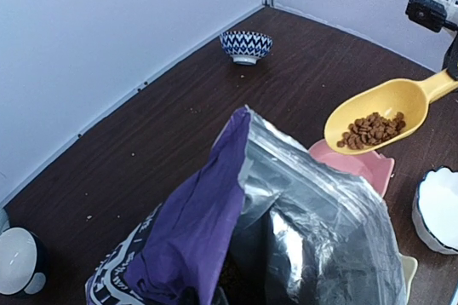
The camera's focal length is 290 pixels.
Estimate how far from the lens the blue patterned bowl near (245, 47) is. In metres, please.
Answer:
0.55 metres
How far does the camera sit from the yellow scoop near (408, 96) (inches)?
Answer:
9 inches
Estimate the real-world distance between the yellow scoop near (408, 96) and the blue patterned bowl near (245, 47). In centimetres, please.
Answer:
37 centimetres
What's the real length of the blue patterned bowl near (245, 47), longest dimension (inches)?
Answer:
4 inches
